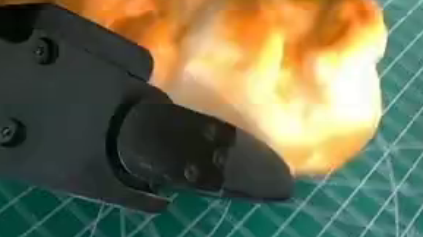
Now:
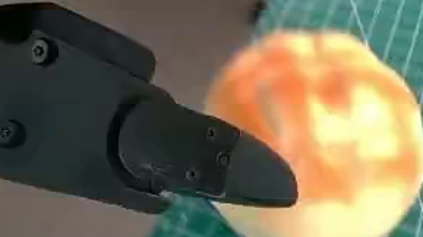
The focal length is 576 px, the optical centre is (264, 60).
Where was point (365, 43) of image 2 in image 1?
out of view
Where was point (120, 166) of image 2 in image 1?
on the gripper
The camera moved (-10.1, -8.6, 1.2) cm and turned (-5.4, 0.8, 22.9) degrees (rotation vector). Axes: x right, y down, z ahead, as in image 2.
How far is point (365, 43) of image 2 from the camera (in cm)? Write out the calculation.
In image 1: out of view, so can't triangulate
Depth by eye ≈ 24.8 cm
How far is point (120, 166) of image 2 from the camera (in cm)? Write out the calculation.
In image 1: it moves with the camera, so can't triangulate
Depth by eye ≈ 9.2 cm
